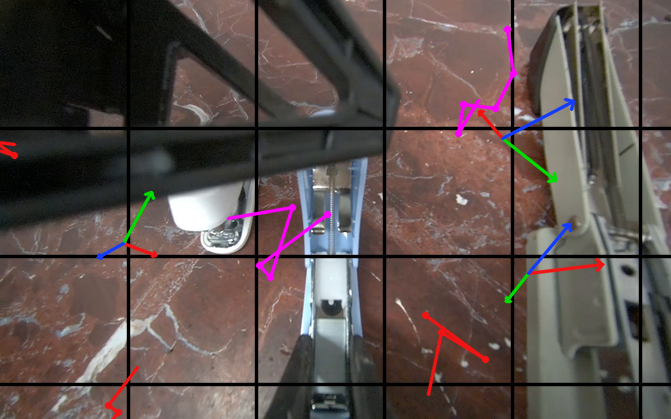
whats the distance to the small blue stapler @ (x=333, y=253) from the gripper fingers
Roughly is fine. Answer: 3 cm.
